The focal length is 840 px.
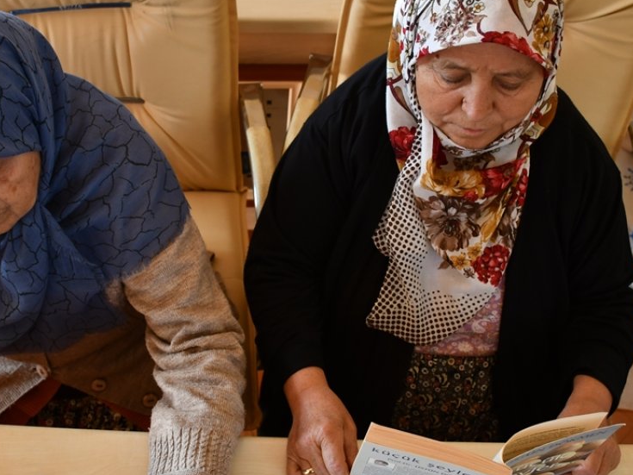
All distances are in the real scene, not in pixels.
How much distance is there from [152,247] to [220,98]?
47cm

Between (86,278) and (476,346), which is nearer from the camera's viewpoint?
(86,278)

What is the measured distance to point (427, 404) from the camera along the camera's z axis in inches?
58.0

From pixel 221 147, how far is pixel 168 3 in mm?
326

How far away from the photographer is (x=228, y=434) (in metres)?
1.10

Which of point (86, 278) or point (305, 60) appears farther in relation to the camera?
point (305, 60)

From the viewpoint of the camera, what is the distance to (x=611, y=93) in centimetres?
157

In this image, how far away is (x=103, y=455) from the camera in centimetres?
108

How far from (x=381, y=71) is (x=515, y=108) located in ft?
0.84

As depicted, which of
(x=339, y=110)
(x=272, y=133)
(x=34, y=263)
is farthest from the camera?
(x=272, y=133)

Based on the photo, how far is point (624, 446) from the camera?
1179 mm

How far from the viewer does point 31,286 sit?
117 centimetres

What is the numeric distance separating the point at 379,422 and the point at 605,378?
38 centimetres

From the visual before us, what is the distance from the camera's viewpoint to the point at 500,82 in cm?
119

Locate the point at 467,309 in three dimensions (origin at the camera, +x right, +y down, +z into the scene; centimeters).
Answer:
(24, 12, 140)

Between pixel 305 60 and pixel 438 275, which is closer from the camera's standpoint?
pixel 438 275

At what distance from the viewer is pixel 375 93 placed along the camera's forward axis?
4.46 ft

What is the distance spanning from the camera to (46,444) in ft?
3.55

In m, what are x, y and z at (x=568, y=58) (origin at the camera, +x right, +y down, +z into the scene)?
(0.44, -0.32, 1.53)

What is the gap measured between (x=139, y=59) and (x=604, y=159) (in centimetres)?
80

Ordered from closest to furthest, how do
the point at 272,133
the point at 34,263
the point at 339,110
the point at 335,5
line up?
the point at 34,263 < the point at 339,110 < the point at 335,5 < the point at 272,133

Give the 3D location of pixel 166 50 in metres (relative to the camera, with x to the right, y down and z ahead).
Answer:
(-0.26, -0.33, 1.46)

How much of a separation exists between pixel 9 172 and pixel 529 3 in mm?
712
